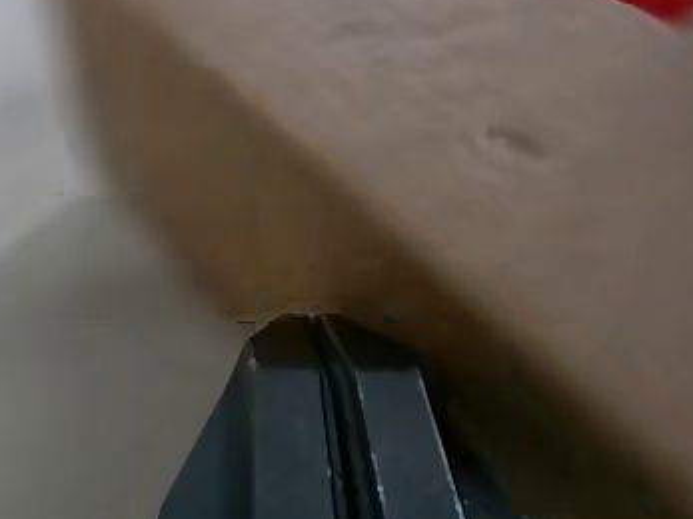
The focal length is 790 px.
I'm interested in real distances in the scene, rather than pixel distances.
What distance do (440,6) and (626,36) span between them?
2.3 centimetres

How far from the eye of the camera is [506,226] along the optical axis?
7.6 centimetres

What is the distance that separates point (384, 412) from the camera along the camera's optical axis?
0.07 metres

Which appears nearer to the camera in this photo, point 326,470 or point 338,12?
point 326,470

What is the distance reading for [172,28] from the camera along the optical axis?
0.10 m

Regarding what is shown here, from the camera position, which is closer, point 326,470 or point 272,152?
point 326,470

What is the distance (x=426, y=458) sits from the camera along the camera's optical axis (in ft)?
0.21

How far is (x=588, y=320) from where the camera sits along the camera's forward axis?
0.229ft

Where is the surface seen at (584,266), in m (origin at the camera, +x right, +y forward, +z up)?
(0.021, 0.074, -0.001)

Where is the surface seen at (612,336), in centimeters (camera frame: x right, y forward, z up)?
(2.2, 6.9, -0.7)

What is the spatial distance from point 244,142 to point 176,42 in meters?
0.02

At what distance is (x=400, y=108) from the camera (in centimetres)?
8.7

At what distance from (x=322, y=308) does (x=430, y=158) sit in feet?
0.08

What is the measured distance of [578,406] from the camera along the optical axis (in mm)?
67

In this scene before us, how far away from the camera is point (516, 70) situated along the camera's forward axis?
0.09 m

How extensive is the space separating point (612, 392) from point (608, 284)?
0.01m

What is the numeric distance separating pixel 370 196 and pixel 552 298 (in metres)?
0.02

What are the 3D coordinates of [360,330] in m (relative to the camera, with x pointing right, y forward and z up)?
(0.001, 0.082, -0.007)

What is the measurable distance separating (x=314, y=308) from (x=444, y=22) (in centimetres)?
3.8

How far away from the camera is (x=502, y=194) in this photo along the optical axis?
79mm
